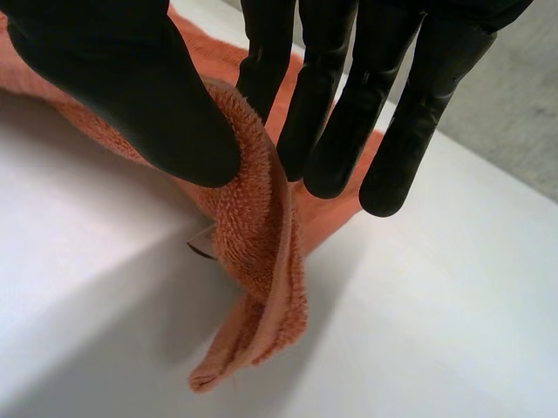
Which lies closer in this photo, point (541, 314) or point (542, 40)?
point (541, 314)

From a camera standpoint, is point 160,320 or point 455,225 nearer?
point 160,320

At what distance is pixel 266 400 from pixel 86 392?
6.3 centimetres

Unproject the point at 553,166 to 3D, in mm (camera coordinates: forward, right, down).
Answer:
(576, 470, -67)

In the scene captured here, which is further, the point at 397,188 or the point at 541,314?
the point at 541,314

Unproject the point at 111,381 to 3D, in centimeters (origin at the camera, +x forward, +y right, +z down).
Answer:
(11.4, -5.5, 5.9)

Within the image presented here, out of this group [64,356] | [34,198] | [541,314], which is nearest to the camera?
[64,356]

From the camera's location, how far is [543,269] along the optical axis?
1.103ft

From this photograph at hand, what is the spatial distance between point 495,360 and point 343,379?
0.378 feet

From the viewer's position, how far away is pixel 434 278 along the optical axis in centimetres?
24.3

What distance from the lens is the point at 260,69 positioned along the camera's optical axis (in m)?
0.14

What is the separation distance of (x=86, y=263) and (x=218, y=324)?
0.196 ft

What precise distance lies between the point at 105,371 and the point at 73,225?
67 mm

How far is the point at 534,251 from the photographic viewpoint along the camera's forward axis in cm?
36.5

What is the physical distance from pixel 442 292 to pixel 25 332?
23.2 centimetres

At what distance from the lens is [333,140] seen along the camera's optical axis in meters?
0.12

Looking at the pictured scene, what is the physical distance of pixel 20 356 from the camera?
11.0cm

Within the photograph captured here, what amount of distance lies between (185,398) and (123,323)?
1.41 inches

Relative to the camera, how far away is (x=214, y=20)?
578mm

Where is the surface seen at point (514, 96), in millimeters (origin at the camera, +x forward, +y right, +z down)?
(566, 398, -183)

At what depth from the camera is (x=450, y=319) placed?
0.708 ft

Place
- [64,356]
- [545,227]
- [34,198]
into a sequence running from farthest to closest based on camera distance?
[545,227] > [34,198] > [64,356]

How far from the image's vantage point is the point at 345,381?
6.00 inches
